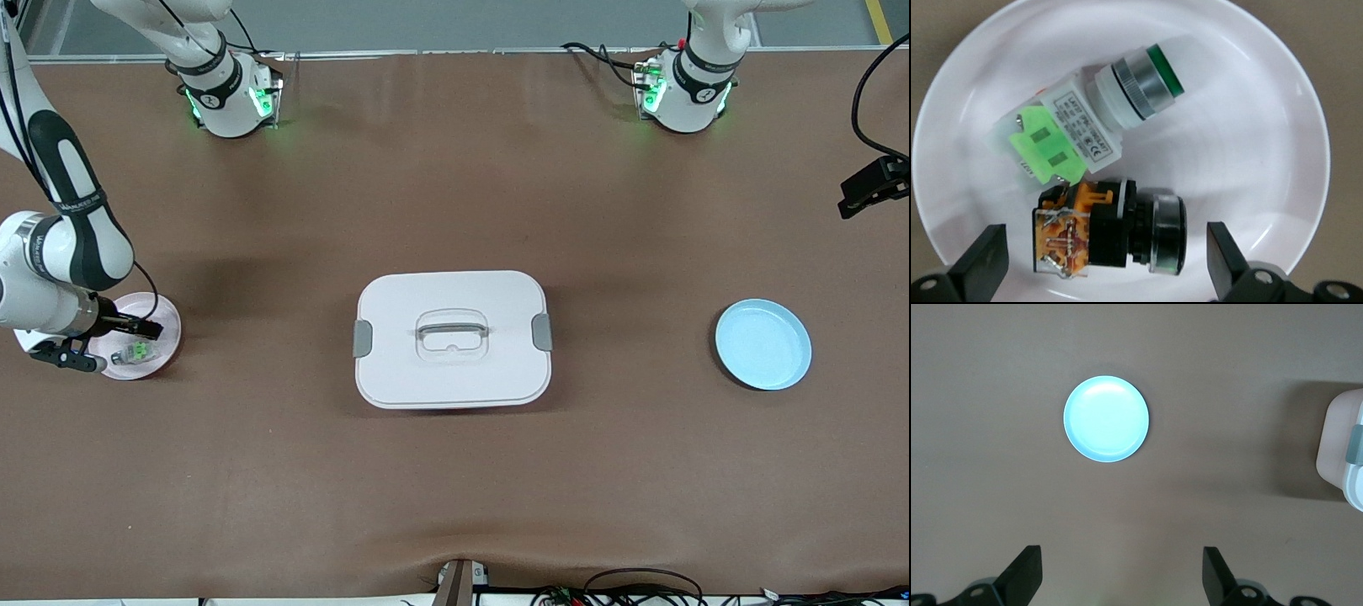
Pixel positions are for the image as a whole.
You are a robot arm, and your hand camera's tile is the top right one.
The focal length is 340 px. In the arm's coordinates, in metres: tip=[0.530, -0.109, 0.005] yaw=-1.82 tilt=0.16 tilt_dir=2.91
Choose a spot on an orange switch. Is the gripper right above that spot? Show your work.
Orange switch: at (1107, 227)
Spot straight below the gripper: (1106, 229)
Offset right in the image ~ 0.003 m
Offset up in the image ~ 0.014 m
Image right, in the arm's axes = (cos(yaw), sin(yaw)) = (cos(-1.82), sin(-1.82)) = (-0.247, -0.969)
Image up, in the arm's axes = (-sin(yaw), cos(yaw)) = (0.969, -0.247)
Move = offset right * image right + offset up * image up = 0.003 * (-0.247, -0.969) + 0.014 * (0.969, -0.247) = (0.013, -0.006) m
Goal = tip + move = (0.530, -0.109) + (0.013, -0.006) = (0.543, -0.115) m
Distance to move = sqrt(0.013**2 + (-0.006)**2) = 0.014 m
Lined up (within 0.02 m)? 0.014 < 0.02, so yes
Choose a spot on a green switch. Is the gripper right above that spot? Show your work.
Green switch: at (1087, 120)
Spot straight below the gripper: (1106, 229)
Offset right in the image ~ -0.004 m
Offset up in the image ~ 0.062 m
Image right, in the arm's axes = (cos(yaw), sin(yaw)) = (cos(-1.82), sin(-1.82)) = (-0.247, -0.969)
Image up, in the arm's axes = (-sin(yaw), cos(yaw)) = (0.969, -0.247)
Move = offset right * image right + offset up * image up = -0.004 * (-0.247, -0.969) + 0.062 * (0.969, -0.247) = (0.061, -0.011) m
Goal = tip + move = (0.530, -0.109) + (0.061, -0.011) = (0.591, -0.120) m
Distance to move = sqrt(0.061**2 + (-0.011)**2) = 0.062 m
Lined up (within 0.02 m)? 0.062 >= 0.02, so no
